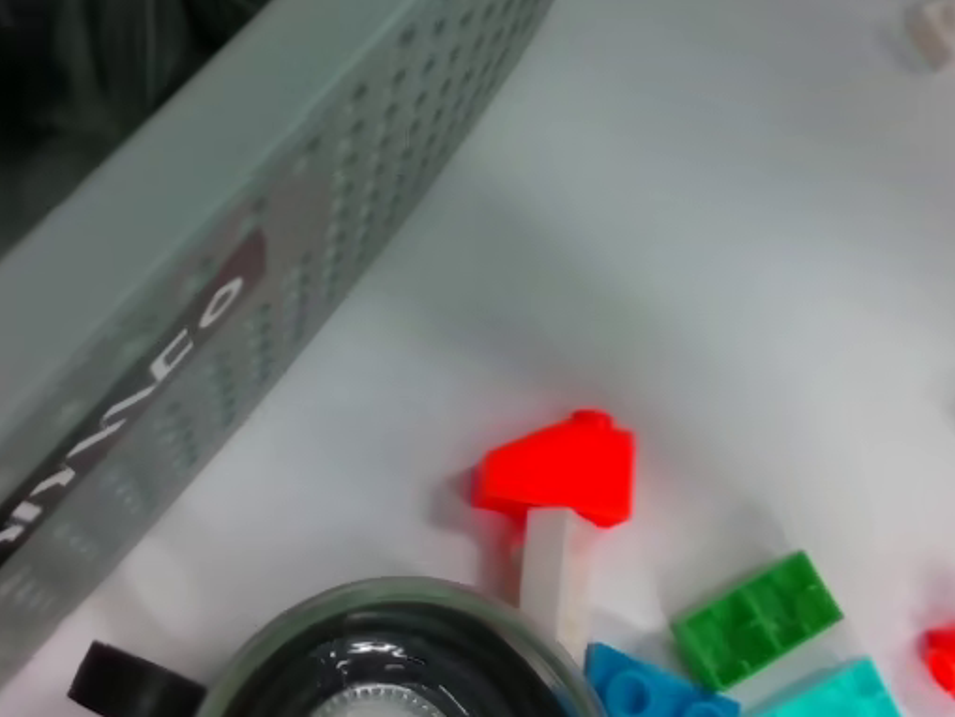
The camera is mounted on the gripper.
* **camera depth of the green brick seen at (734,637):** 24.0 centimetres
* **true length of the green brick seen at (734,637):** 3.3 centimetres
